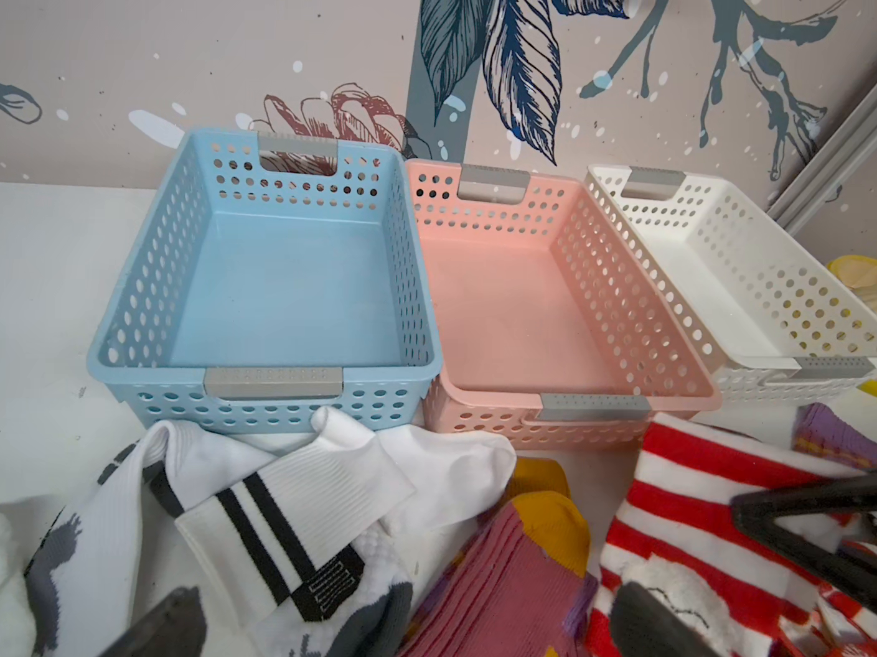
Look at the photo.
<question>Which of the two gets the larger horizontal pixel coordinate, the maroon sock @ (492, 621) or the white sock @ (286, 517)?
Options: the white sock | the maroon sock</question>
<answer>the maroon sock</answer>
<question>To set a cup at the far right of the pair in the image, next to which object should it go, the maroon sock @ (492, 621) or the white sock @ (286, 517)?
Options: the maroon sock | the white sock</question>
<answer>the maroon sock</answer>
